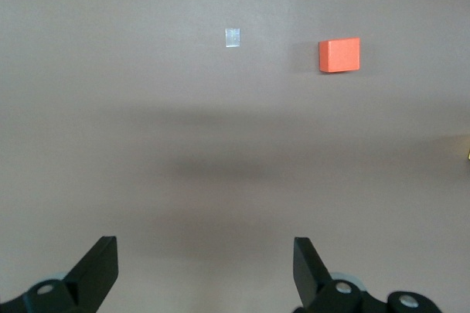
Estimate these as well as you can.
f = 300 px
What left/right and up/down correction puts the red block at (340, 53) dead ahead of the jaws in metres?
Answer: 0.191m to the right and 0.156m up
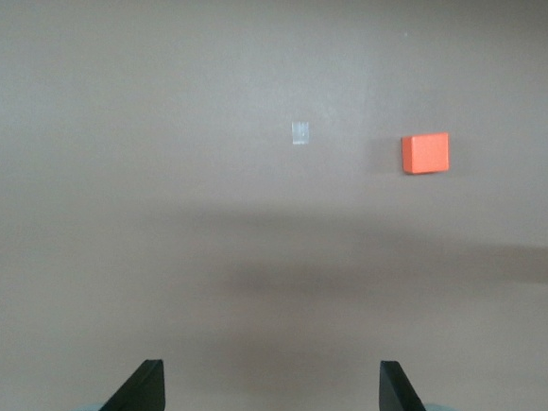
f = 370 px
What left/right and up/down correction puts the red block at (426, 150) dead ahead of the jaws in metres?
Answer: 0.186m to the right and 0.141m up
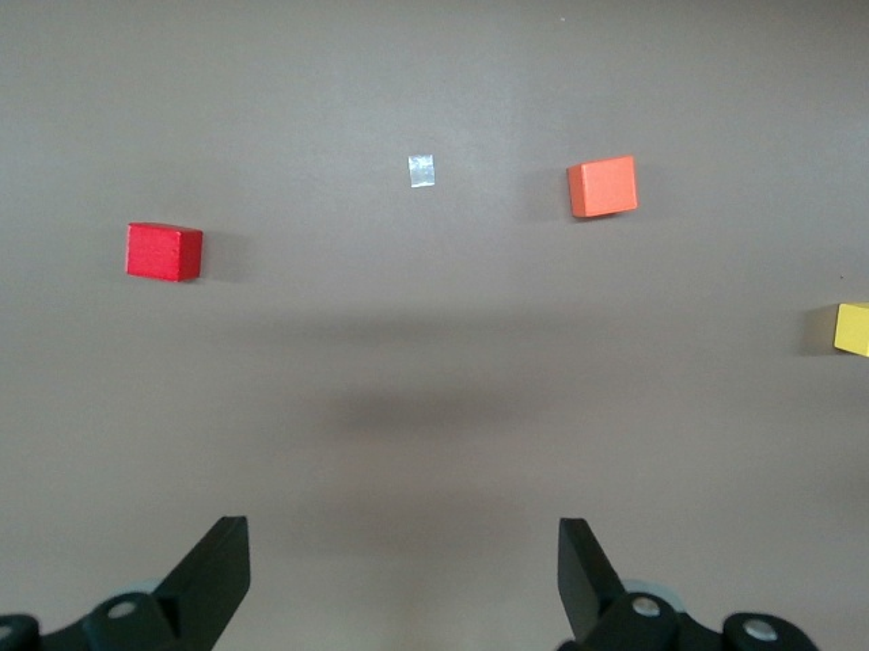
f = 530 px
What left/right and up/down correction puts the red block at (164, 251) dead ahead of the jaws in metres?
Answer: 0.250m to the left and 0.108m up
